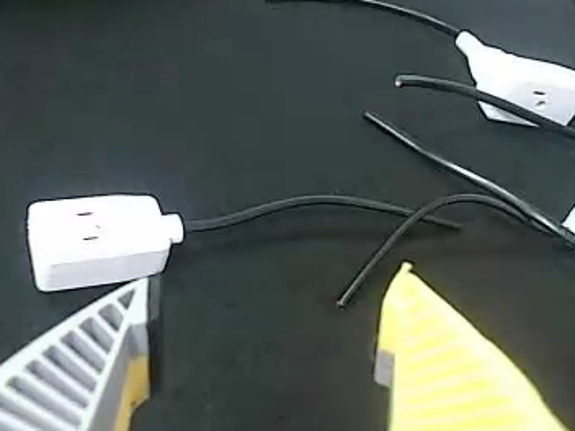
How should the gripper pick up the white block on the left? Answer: Grip it firmly by its hard white sides and lift slowly so the attached cord doesn't get pulled or snagged.
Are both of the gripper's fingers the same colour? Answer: No, they differ.
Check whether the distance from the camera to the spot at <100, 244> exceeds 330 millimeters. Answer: no
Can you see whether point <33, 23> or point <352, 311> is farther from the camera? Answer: point <33, 23>
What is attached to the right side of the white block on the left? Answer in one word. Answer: Cable
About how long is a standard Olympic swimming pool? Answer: An Olympic swimming pool is about 50 metres long.
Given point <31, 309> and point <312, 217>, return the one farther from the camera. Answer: point <312, 217>
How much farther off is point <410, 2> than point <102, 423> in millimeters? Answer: 353
